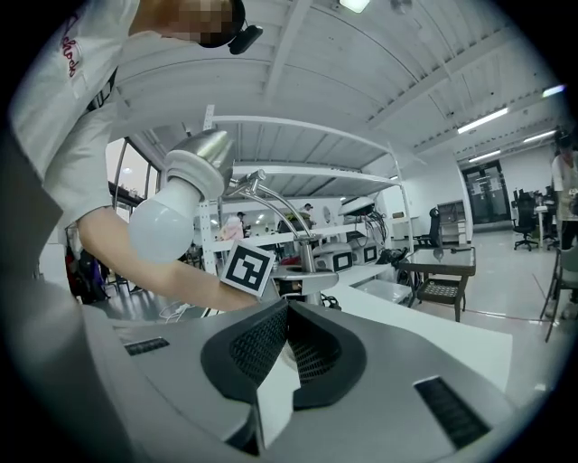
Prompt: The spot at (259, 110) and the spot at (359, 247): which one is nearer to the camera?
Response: Looking at the spot at (259, 110) and the spot at (359, 247), what sits nearer the lens is the spot at (359, 247).

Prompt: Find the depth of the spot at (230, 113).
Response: Looking through the camera, the spot at (230, 113) is about 4.8 feet away.

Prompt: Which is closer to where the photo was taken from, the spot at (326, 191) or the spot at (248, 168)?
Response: Of the two, the spot at (326, 191) and the spot at (248, 168), the one nearest the camera is the spot at (248, 168).

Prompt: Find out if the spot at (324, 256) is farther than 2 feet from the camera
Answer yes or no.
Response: yes

